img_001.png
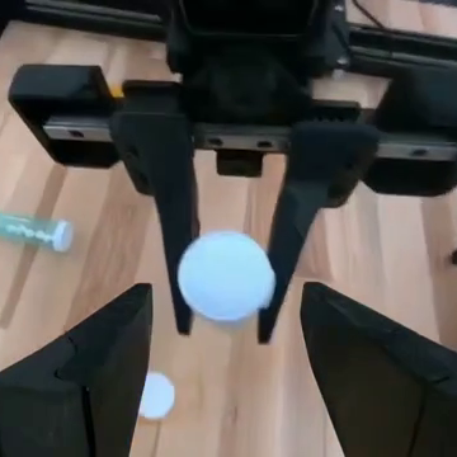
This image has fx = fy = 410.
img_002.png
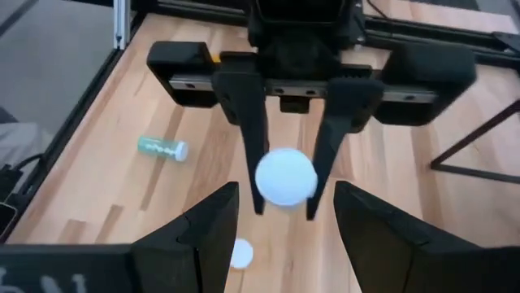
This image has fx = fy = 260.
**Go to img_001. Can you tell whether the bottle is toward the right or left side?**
left

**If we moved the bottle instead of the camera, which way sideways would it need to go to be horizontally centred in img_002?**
right

